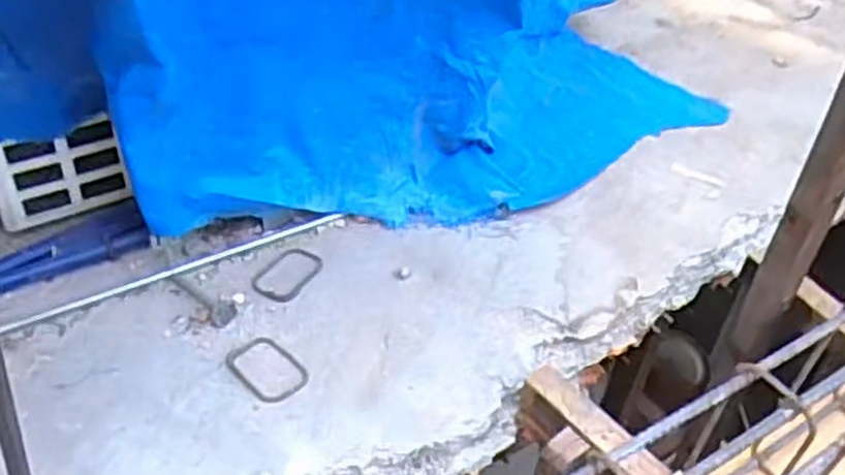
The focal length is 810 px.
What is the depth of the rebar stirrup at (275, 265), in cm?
140.5
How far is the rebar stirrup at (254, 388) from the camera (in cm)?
124.4
